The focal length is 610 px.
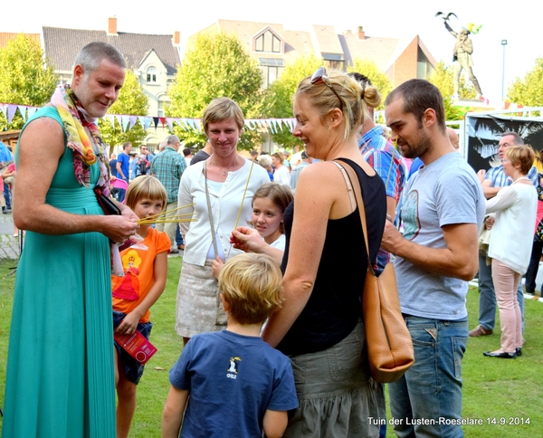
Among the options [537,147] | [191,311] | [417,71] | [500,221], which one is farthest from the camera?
[417,71]

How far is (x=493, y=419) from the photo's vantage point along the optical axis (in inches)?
175

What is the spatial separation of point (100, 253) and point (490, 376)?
12.8 feet

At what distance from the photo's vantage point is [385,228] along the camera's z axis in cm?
270

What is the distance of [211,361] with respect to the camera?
7.36 ft

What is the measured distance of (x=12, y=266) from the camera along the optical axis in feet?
32.5

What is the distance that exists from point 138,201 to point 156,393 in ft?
5.92

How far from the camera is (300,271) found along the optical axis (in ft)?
6.96

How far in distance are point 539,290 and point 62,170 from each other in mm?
8223

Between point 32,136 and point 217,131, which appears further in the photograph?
point 217,131

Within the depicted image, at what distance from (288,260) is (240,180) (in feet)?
6.24

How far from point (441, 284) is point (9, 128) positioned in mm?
40607

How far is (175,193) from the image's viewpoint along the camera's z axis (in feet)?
37.1

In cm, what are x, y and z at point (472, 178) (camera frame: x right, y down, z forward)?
(91, -18, 274)

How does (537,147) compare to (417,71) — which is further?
(417,71)

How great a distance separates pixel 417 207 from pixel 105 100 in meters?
1.57

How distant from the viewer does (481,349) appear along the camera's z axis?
6141mm

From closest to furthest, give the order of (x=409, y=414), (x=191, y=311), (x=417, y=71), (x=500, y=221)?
(x=409, y=414) < (x=191, y=311) < (x=500, y=221) < (x=417, y=71)

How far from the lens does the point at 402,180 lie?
3.78 m

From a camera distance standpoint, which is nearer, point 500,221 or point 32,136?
point 32,136

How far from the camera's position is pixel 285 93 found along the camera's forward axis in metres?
54.9

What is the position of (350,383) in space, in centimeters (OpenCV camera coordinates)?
(30, 61, 226)

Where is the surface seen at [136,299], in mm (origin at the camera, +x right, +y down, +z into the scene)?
(-805, 476, 3605)
